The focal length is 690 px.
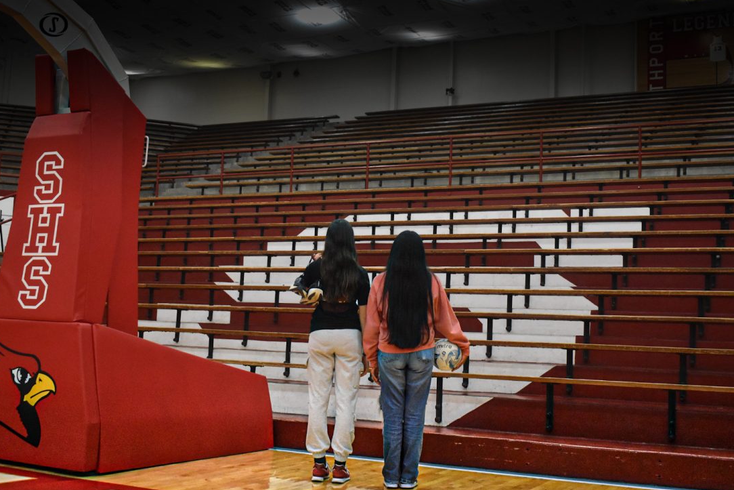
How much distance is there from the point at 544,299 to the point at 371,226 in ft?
6.78

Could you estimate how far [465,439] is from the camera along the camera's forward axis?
3727 millimetres

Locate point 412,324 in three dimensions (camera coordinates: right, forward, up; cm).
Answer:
(20, 308, -35)

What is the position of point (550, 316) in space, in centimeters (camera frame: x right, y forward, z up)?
(116, 439, -45)

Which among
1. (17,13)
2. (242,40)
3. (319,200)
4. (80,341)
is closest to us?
(80,341)

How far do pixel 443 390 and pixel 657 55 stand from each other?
33.9 ft

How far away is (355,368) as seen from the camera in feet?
10.7

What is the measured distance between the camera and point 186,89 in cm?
1663

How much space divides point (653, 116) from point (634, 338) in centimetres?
640

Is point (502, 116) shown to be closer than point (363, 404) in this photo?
No

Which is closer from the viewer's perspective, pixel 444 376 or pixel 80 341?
pixel 80 341

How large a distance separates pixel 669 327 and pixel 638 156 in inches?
125

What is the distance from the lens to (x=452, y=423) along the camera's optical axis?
4104 millimetres

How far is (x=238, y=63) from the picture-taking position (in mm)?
15684

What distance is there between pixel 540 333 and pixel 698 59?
9.51 m

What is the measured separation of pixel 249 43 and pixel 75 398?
1228 cm

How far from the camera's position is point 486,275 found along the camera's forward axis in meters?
5.50

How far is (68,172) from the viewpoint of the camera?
132 inches

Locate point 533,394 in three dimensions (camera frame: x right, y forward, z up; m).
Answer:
(1.01, 4.18, -0.90)

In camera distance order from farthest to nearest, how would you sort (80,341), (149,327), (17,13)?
(149,327) → (17,13) → (80,341)

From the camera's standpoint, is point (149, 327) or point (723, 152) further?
point (723, 152)

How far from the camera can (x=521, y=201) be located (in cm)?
709

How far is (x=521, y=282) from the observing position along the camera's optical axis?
17.7 ft
